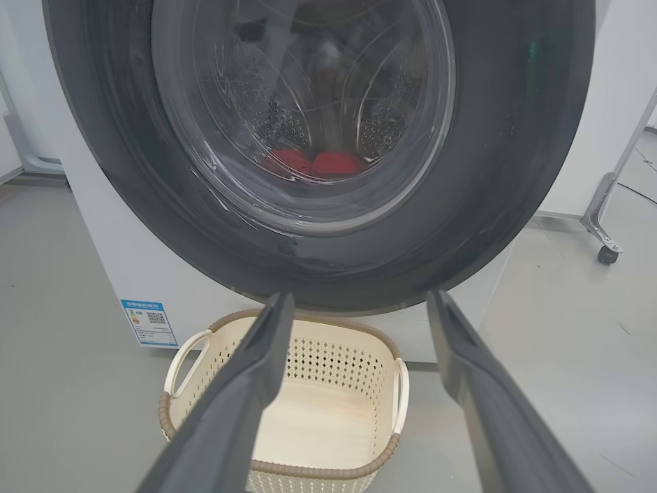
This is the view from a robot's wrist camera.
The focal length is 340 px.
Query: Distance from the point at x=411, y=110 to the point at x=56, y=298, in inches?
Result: It comes to 31.3 in.
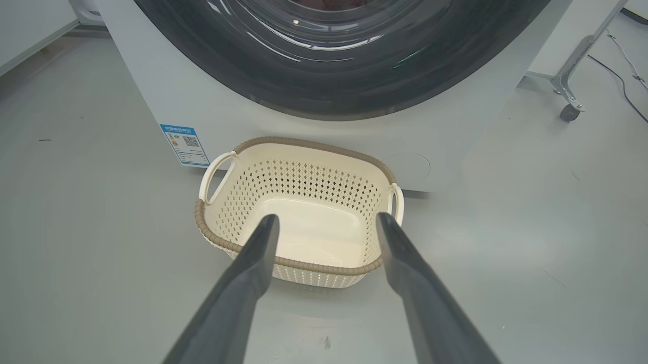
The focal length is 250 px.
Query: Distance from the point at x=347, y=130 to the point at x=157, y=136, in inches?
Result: It comes to 20.1 in.
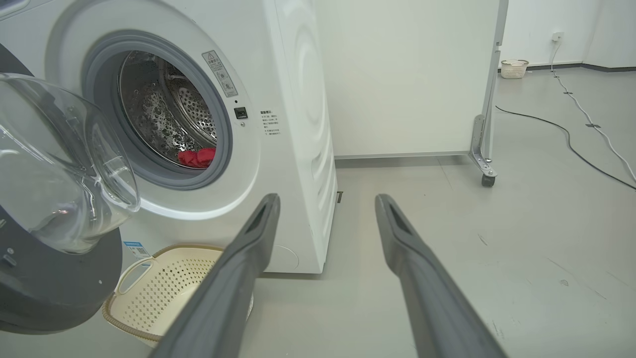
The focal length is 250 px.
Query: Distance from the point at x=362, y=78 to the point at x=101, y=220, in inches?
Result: It comes to 34.2 in.
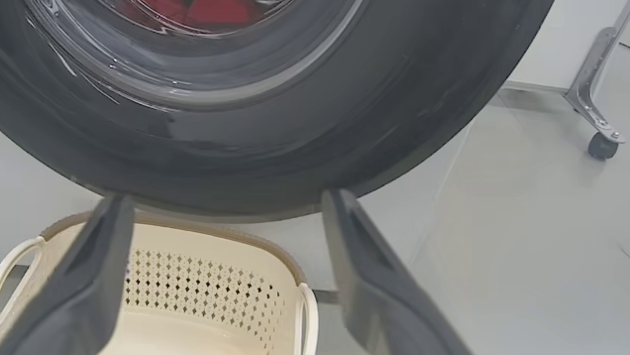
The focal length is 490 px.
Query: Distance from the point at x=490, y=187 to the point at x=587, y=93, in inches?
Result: It comes to 17.0 in.
